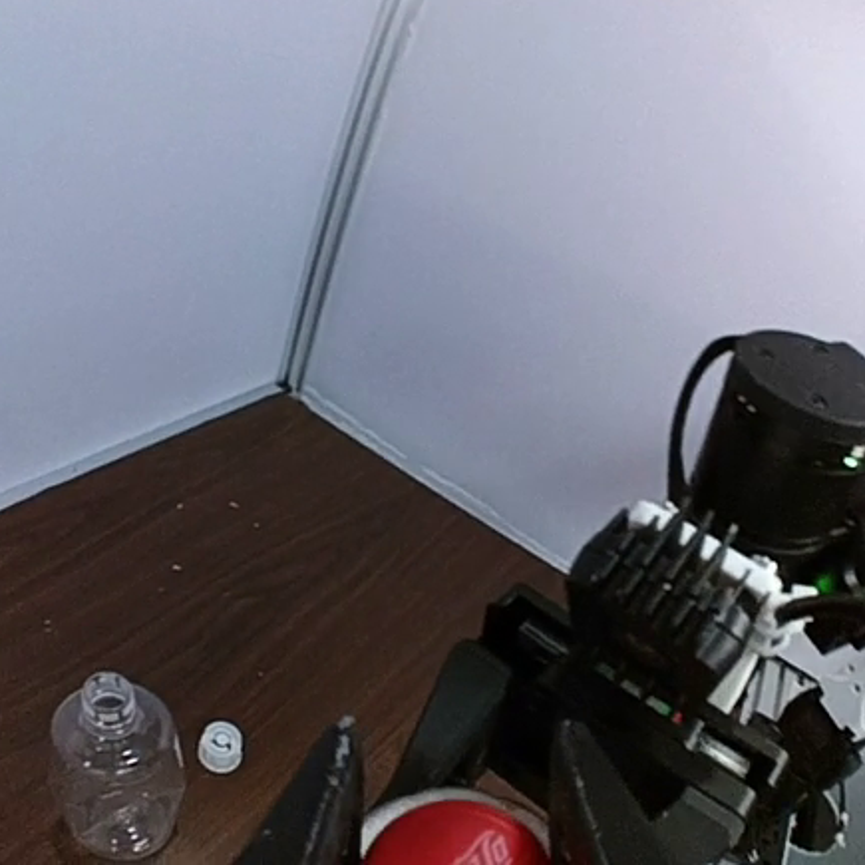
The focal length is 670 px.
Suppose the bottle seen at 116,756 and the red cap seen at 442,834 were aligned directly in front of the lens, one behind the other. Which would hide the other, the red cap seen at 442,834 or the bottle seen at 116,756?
The red cap.
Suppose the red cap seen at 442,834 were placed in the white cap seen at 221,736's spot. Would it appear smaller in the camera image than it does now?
Yes.
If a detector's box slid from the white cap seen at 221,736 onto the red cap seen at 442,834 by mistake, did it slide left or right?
Right.
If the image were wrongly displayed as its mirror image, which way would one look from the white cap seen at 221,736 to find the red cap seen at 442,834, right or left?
Left.
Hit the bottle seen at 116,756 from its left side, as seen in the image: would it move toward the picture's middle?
Yes.
